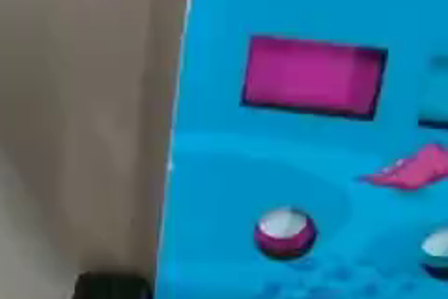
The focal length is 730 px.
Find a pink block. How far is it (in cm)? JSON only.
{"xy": [318, 77], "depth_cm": 13.2}
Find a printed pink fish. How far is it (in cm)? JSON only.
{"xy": [434, 161], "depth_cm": 13.5}
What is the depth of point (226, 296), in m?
0.146
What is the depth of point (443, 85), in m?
0.132
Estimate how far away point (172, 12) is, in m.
0.137
